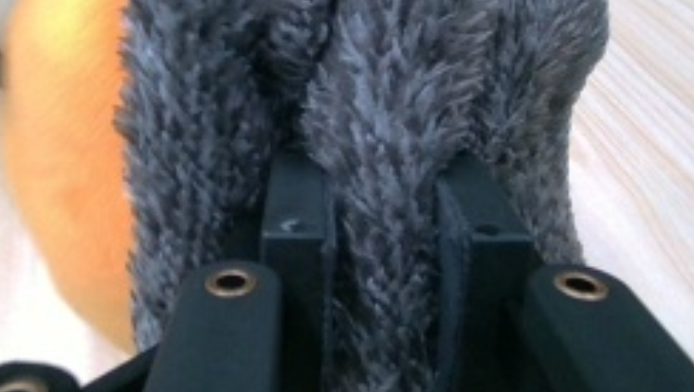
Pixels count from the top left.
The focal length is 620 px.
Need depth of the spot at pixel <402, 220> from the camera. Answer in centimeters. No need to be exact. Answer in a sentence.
The camera sees the spot at pixel <402, 220> at a depth of 9 cm.
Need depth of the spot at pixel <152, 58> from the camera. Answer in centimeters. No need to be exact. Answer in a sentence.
The camera sees the spot at pixel <152, 58> at a depth of 8 cm.
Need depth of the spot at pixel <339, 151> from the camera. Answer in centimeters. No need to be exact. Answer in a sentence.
The camera sees the spot at pixel <339, 151> at a depth of 9 cm.
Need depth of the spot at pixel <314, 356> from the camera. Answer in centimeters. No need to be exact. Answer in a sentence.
The camera sees the spot at pixel <314, 356> at a depth of 8 cm.
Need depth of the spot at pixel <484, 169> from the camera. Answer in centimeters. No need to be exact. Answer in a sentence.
The camera sees the spot at pixel <484, 169> at a depth of 9 cm.
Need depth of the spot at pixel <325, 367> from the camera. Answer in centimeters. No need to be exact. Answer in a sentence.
The camera sees the spot at pixel <325, 367> at a depth of 8 cm.
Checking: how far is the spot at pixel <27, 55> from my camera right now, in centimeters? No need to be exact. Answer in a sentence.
The camera sees the spot at pixel <27, 55> at a depth of 12 cm.
